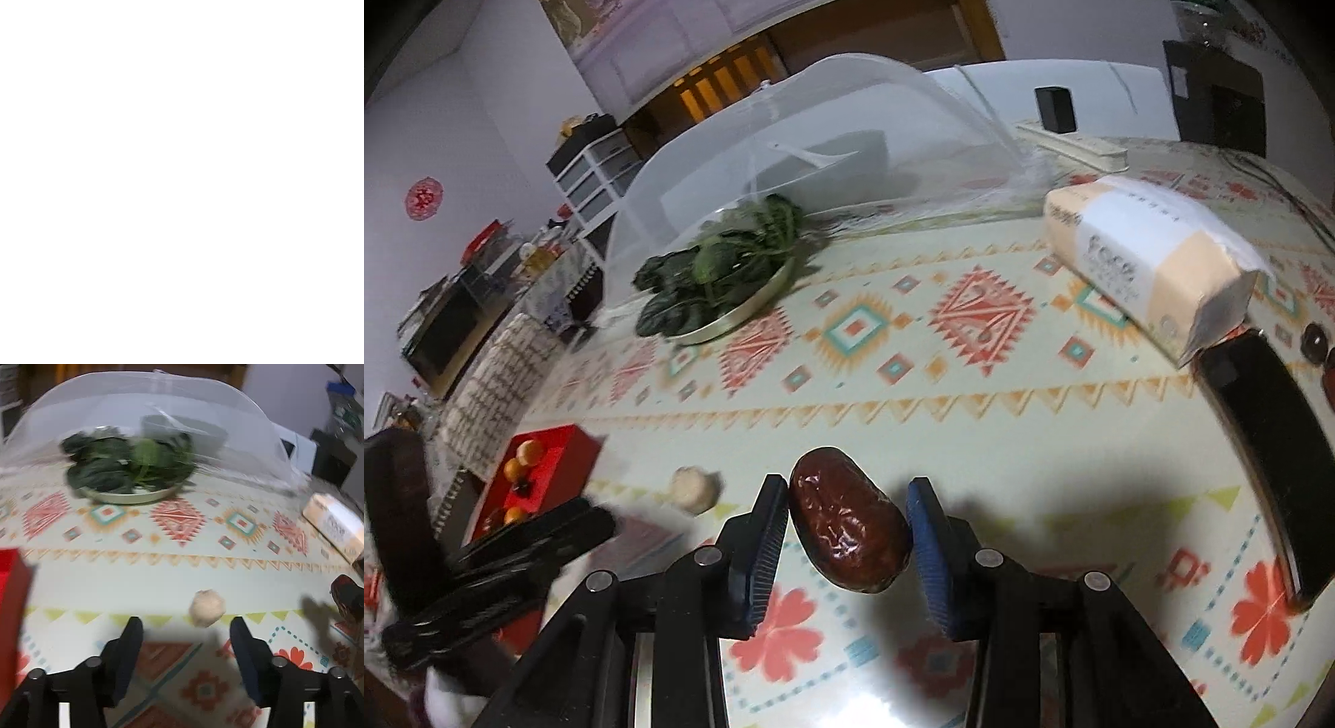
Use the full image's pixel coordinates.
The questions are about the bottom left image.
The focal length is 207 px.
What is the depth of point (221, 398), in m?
0.339
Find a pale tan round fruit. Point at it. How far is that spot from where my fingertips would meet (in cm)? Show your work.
Where the fingertips would meet: at (186, 621), depth ≈ 13.1 cm
Pale tan round fruit: at (208, 608), depth ≈ 15.8 cm
Forward = object depth - fingertip depth = 15.8 - 13.1 = 2.7 cm
Right of the fingertips ≈ 1.7 cm
Down from the fingertips ≈ -0.3 cm
Straight-line distance = √(forward² + right² + down²) = √(2.7² + 1.7² + (-0.3)²) = 3.2 cm
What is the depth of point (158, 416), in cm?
38.6
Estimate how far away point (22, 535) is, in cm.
19.2
